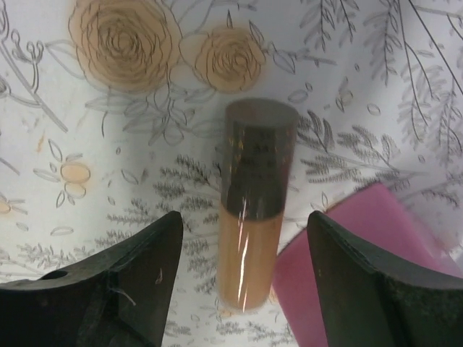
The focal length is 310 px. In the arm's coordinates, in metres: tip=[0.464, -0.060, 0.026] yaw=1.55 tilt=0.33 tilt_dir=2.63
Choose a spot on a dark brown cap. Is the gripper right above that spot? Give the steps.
Dark brown cap: pixel (258, 180)
Where the gripper would land: (244, 215)
Offset right in the image ~ 0.004 m
Offset up in the image ~ 0.027 m
Image right, in the arm's axes = (cos(yaw), sin(yaw)) = (cos(1.55), sin(1.55)) = (0.021, 1.000)
Image up, in the arm's axes = (-sin(yaw), cos(yaw)) = (-1.000, 0.021)
Move = offset right * image right + offset up * image up = 0.004 * (0.021, 1.000) + 0.027 * (-1.000, 0.021) = (-0.027, 0.005) m
Target = tip + move = (0.464, -0.060) + (-0.027, 0.005) = (0.437, -0.055) m
Length of the move = sqrt((-0.027)**2 + 0.005**2) = 0.027 m
Lined up (within 0.02 m)? 0.027 >= 0.02, so no
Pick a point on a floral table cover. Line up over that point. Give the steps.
Floral table cover: pixel (407, 87)
Where the gripper would land: (244, 215)
Offset right in the image ~ 0.080 m
Offset up in the image ~ 0.053 m
Image right, in the arm's axes = (cos(yaw), sin(yaw)) = (cos(1.55), sin(1.55)) = (0.021, 1.000)
Image up, in the arm's axes = (-sin(yaw), cos(yaw)) = (-1.000, 0.021)
Move = offset right * image right + offset up * image up = 0.080 * (0.021, 1.000) + 0.053 * (-1.000, 0.021) = (-0.051, 0.081) m
Target = tip + move = (0.464, -0.060) + (-0.051, 0.081) = (0.413, 0.021) m
Length of the move = sqrt((-0.051)**2 + 0.081**2) = 0.096 m
Lined up before the move (within 0.02 m)? 0.096 >= 0.02, so no
